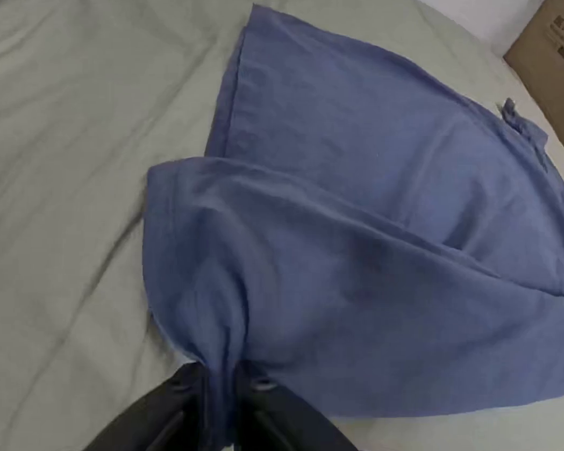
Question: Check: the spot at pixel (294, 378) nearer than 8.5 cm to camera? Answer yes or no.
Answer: no

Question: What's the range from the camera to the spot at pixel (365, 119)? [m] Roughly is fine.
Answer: Somewhere near 0.26 m.

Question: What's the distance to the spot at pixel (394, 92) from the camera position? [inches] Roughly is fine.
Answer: The camera is 12 in from the spot at pixel (394, 92).

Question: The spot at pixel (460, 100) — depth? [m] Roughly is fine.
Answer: It's about 0.34 m away.

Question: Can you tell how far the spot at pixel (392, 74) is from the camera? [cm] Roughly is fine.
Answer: I'd say 32 cm.

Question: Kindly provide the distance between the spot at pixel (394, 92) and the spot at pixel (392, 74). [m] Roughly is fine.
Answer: ~0.04 m

